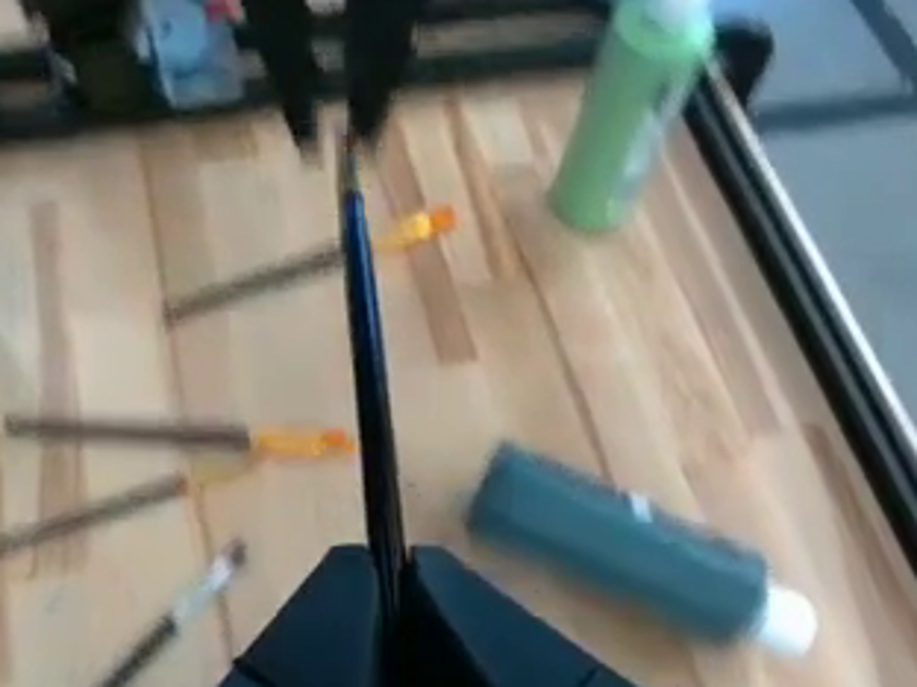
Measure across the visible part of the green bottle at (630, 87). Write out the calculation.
Actual size ≈ 4.9 cm
Endpoints: (591, 72), (681, 106)
Size in pixels = sqrt((681 - 591)^2 + (106 - 72)^2) = 96 px
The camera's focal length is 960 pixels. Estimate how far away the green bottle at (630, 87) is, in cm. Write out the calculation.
Depth = focal length * actual size / size in pixels = 960 * 4.9 / 96 = 49.0 cm
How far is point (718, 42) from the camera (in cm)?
61.4
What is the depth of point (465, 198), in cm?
58.6
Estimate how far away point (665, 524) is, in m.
0.442
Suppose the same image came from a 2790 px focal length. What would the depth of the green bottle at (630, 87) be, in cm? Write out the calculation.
Depth = focal length * actual size / size in pixels = 2790 * 4.9 / 96 = 142.4 cm
